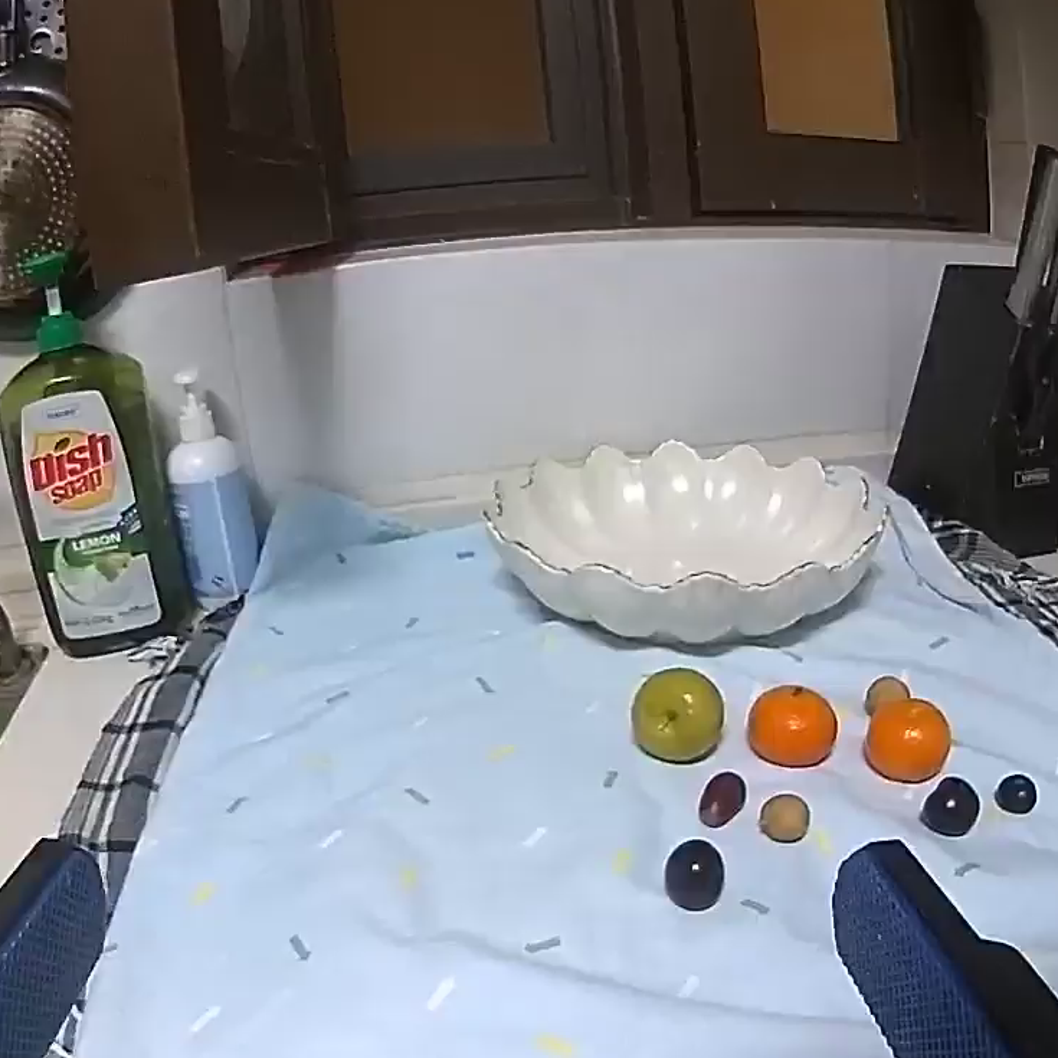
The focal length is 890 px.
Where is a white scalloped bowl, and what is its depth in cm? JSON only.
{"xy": [667, 547], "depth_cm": 68.1}
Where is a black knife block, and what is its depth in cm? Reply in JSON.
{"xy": [979, 457], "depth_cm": 61.2}
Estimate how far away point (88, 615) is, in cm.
60.3
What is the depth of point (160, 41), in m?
0.331
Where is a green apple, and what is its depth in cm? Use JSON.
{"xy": [675, 710], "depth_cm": 42.6}
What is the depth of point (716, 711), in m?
0.430
